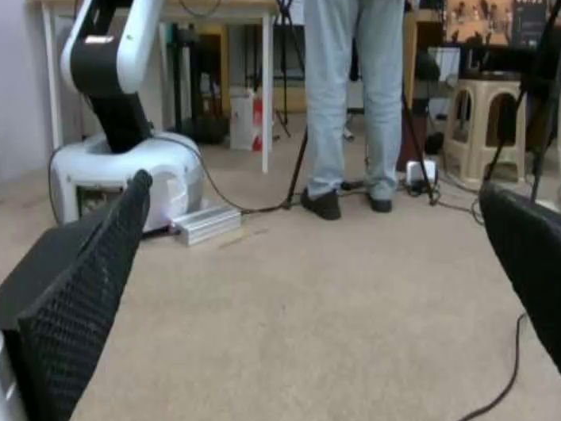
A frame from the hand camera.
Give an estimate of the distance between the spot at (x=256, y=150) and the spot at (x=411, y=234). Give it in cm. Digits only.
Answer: 124.1
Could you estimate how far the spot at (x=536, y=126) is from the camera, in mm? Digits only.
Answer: 1976
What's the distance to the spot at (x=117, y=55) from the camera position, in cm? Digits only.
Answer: 117.4
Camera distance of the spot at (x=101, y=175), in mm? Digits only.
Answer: 1248
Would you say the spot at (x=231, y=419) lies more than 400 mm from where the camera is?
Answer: yes
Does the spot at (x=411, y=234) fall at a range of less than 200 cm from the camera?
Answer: yes
